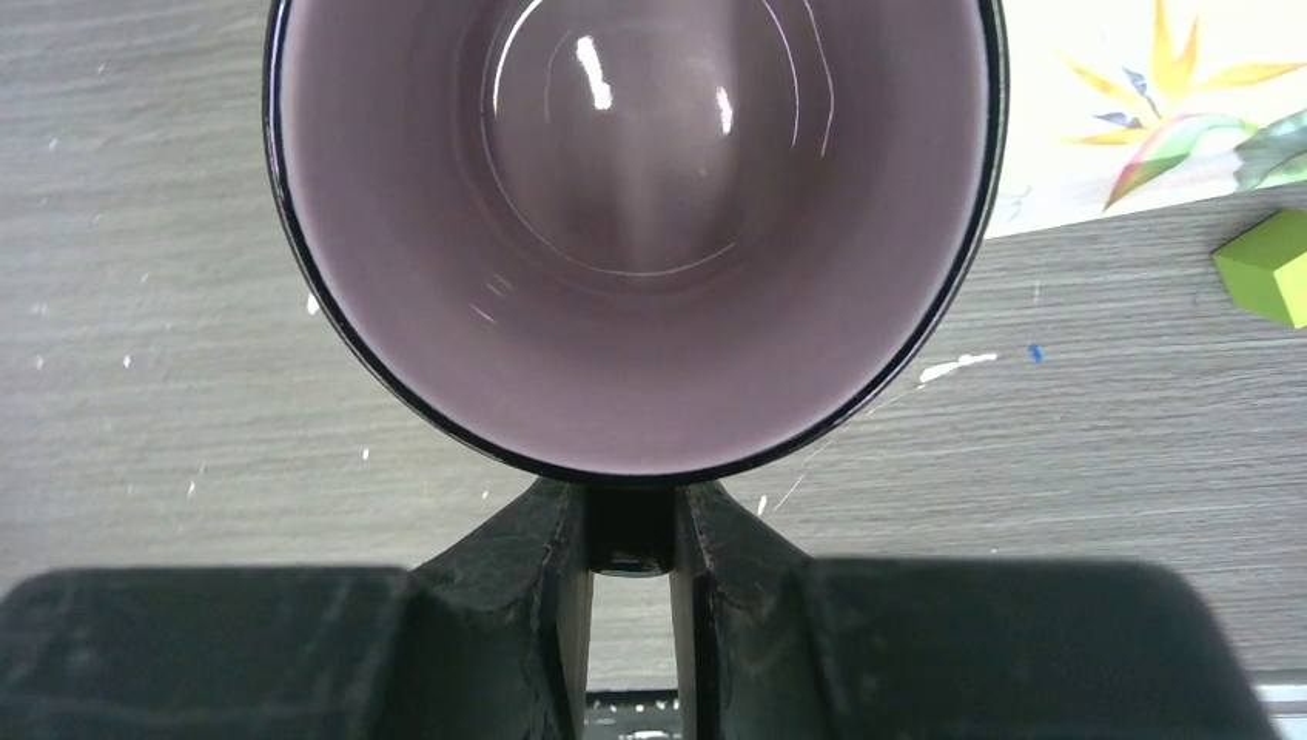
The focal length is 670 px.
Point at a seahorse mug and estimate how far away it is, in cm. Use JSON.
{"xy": [632, 204], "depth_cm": 15.1}
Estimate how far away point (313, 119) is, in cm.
8.5
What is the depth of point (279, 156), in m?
0.08
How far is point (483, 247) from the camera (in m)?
0.13
